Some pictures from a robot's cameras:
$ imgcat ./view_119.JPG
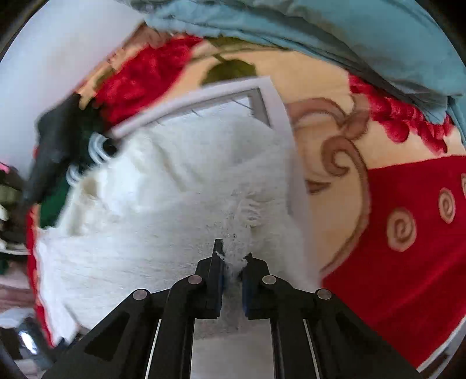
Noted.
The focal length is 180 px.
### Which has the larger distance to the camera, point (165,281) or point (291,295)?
point (165,281)

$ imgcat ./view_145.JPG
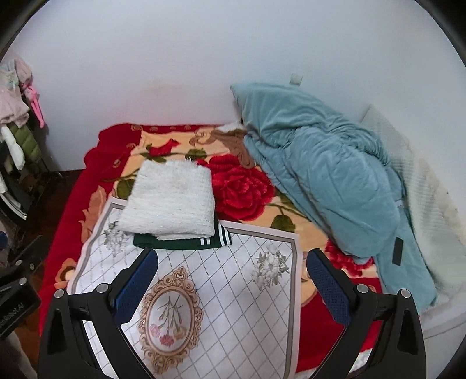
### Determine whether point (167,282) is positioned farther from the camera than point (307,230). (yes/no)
no

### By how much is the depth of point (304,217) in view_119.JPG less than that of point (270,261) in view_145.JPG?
526 mm

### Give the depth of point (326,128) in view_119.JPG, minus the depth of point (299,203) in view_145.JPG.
-660 mm

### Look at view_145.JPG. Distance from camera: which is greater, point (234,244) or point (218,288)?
point (234,244)

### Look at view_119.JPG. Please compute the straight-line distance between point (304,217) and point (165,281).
149 mm

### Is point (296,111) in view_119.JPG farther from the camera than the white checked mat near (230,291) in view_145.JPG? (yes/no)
no

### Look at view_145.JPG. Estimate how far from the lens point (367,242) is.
616 mm

